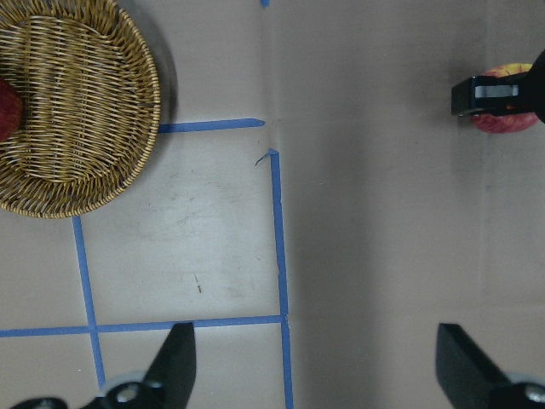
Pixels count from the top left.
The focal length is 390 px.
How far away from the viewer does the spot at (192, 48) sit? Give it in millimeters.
428 millimeters

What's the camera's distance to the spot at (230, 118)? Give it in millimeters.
440 millimeters

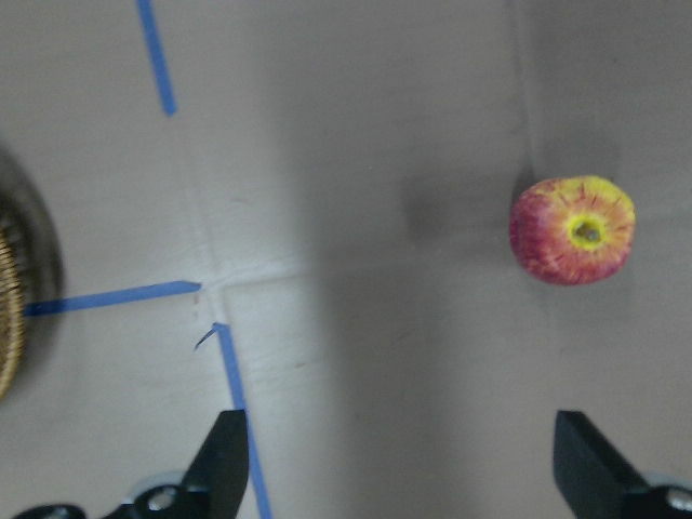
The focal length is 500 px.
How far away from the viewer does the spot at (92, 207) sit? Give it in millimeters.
373 millimeters

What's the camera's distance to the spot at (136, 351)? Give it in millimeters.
389 millimeters

